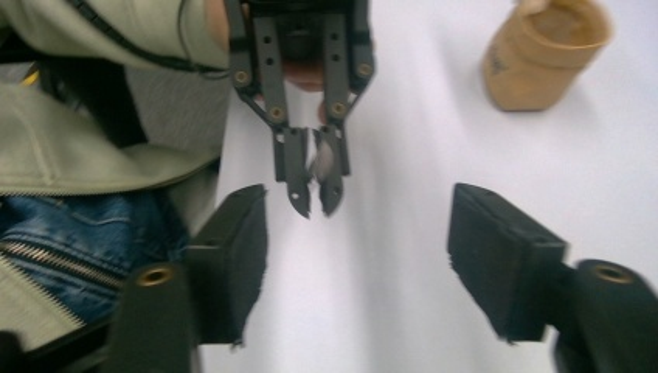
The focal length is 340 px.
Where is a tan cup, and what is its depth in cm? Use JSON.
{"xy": [547, 42], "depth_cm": 25.2}
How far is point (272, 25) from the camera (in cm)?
16.7
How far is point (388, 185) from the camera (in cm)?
28.3
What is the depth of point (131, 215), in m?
0.284
